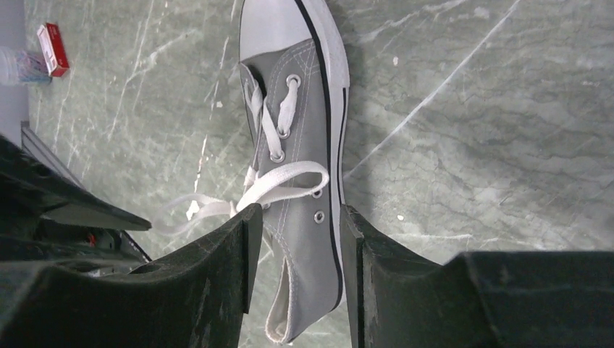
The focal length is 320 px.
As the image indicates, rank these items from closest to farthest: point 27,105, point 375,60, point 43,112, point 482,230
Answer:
point 482,230 → point 375,60 → point 43,112 → point 27,105

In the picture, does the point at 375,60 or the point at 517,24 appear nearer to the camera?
the point at 517,24

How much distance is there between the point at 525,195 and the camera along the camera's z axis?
18.1 cm

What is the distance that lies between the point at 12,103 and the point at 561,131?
2.750 ft

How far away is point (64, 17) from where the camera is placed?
0.462 m

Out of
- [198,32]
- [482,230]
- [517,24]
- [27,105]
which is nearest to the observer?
[517,24]

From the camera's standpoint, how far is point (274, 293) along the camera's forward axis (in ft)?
1.015

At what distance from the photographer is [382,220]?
232mm

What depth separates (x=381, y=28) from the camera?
0.690 feet

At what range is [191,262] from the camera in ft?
0.265

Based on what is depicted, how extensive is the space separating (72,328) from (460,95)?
0.205m

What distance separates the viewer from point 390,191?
8.88 inches

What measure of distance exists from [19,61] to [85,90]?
12.0 centimetres

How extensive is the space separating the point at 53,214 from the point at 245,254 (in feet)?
0.592

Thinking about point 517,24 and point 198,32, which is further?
point 198,32

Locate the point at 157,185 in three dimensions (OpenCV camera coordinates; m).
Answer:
(-0.196, 0.017, 0.395)

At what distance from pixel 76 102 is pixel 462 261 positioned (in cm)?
60.8

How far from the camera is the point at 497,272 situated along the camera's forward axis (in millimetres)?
33

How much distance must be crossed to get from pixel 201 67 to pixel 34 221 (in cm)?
18.9

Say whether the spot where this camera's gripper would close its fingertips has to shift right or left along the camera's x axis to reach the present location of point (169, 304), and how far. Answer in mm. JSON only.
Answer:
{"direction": "left", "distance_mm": 18}

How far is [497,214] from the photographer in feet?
0.625

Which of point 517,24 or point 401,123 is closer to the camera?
point 517,24

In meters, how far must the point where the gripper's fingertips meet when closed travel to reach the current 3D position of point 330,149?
0.077

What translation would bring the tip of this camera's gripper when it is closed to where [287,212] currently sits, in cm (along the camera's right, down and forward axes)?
(-1.1, 0.7, 5.5)

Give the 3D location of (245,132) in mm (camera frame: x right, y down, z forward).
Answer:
(-63, -38, 295)

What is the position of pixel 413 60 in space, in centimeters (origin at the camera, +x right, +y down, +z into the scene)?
(6.5, -7.2, 20.2)

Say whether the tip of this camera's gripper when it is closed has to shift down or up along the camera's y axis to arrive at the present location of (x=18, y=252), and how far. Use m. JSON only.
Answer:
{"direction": "down", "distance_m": 0.026}
